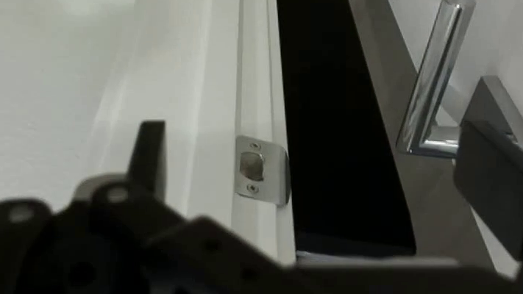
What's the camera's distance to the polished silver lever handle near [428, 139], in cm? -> Close to 35.4 centimetres.
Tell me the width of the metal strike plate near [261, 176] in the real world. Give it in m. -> I'd estimate 0.038 metres.
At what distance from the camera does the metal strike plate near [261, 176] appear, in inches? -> Roughly 14.1 inches from the viewpoint.
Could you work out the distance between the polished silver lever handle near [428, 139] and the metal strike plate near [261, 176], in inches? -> It comes to 4.4 inches.
